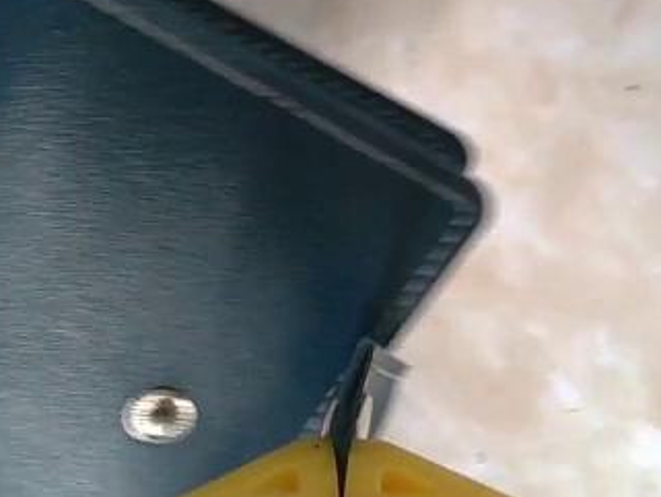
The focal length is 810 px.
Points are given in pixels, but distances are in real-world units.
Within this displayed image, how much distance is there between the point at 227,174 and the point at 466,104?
111 mm

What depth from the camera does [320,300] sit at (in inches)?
4.31

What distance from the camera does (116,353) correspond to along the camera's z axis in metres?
0.114

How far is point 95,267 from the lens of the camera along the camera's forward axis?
0.108 meters

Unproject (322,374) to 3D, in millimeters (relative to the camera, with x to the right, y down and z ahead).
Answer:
(-1, 17, 113)

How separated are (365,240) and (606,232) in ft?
0.342

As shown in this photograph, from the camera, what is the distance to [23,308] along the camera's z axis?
11.0cm

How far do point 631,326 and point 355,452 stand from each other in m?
0.139

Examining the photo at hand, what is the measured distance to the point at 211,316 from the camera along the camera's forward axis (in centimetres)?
11.1

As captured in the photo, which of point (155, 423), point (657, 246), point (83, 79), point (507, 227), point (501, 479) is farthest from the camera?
point (501, 479)

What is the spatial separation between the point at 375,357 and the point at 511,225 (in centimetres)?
11.3

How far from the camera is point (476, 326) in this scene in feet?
0.832

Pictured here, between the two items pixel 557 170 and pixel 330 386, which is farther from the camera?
pixel 557 170

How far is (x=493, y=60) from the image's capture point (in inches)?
7.26

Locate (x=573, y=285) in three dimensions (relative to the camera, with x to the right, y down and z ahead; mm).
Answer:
(63, 9, 211)

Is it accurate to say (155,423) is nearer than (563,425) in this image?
Yes

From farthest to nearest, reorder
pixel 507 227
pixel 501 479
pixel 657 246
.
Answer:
pixel 501 479, pixel 507 227, pixel 657 246

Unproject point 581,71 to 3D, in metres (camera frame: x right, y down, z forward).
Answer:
(0.053, -0.038, 0.169)

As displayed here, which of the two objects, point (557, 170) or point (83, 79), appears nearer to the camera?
point (83, 79)

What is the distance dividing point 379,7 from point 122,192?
0.118 m

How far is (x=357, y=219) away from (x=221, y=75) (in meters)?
0.025

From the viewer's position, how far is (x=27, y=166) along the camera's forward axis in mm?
101

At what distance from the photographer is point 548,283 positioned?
0.714 feet
